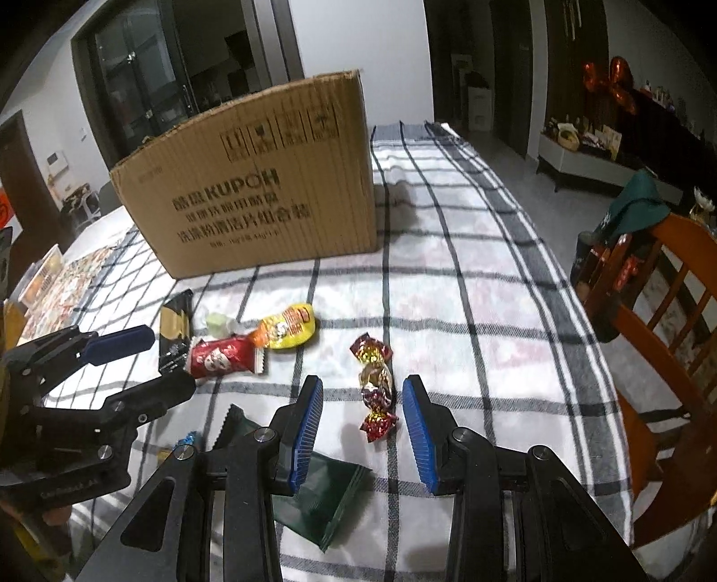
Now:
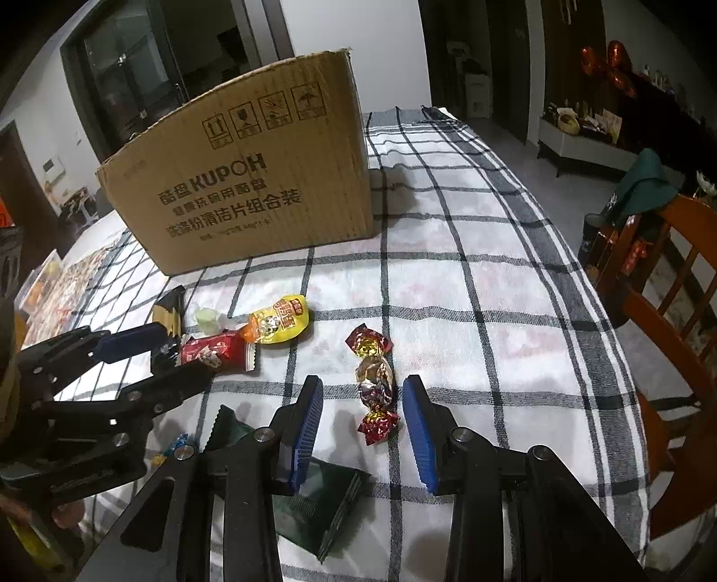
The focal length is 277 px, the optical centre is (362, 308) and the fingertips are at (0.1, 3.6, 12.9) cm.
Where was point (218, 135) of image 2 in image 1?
[235, 149]
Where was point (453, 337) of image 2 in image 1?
[448, 347]
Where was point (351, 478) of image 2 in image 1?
[352, 473]
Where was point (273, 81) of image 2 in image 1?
[291, 101]
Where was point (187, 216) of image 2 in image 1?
[199, 222]
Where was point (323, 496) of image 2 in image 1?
[326, 489]
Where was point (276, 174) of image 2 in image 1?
[288, 189]
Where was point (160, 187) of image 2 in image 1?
[174, 194]
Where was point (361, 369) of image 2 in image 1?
[364, 374]
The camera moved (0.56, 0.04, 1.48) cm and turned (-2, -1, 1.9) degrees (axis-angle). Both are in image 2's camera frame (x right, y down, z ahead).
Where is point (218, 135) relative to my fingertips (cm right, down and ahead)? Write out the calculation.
In image 1: (235, 149)
Lens distortion: too large to triangulate
Estimated depth ≈ 13.9 cm
Right of the camera ≈ -9.6 cm
Down from the camera ≈ -11.5 cm
From the fingertips = (right, down, depth) - fingertips = (-9.6, -11.5, 13.9) - (0.1, 3.6, 12.9) = (-9.7, -15.1, 1.0) cm
If I closed now, would that point be between the fingertips? no
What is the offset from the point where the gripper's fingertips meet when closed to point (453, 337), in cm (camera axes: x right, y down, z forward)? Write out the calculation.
In image 1: (448, 347)
Lens distortion: small
Corrected for the turn = (448, 347) rotated by (2, 1, -1.9) degrees = (454, 334)
Disparity in y = 334 - 337 = -3 px, too small to triangulate
Estimated depth ≈ 15.8 cm
Right of the camera ≈ 5.4 cm
Down from the camera ≈ 1.7 cm
From the fingertips = (right, down, depth) - fingertips = (5.4, 1.7, 15.8) - (0.1, 3.6, 12.9) = (5.3, -1.9, 2.9) cm
If I closed now, would that point be between the fingertips? no
